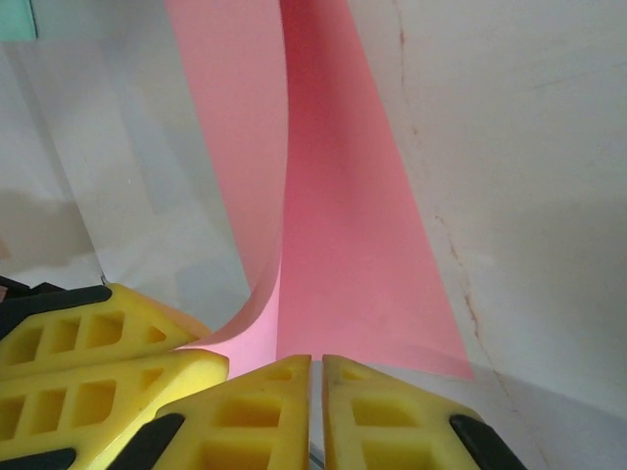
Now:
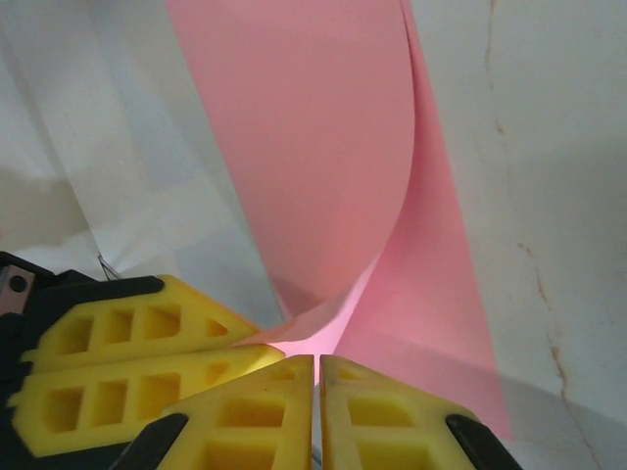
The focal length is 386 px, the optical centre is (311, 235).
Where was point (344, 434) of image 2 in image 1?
on the gripper
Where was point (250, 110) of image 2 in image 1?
[241, 127]
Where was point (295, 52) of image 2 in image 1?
[274, 80]
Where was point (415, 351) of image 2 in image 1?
[375, 319]
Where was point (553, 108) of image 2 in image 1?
[444, 114]
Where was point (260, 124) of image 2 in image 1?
[249, 139]
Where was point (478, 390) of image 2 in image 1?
[422, 344]
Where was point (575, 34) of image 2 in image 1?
[450, 65]
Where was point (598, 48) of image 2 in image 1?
[463, 74]
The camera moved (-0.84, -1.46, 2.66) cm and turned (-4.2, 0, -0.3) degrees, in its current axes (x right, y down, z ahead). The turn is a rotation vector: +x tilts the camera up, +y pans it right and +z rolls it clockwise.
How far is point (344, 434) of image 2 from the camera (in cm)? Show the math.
In image 1: it moves with the camera, so can't triangulate
Estimated depth ≈ 5.9 cm
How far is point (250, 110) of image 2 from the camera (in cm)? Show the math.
In image 1: (241, 127)
Lens distortion: small
With the camera's turn undone = (241, 127) rotated by (4.2, 0, 0.3) degrees = (240, 95)
Parallax in y = 95 - 110 = -15 px
Pixels from centre = 95 - 235 = -140 px
Depth = (focal length × move down - pixels from centre × move ahead) / parallax = (386 × (-1.46) - (-140) × 2.66) / (-15) = (-563.56 - (-372.4)) / (-15) = -191.16 / (-15) = 12.7 cm
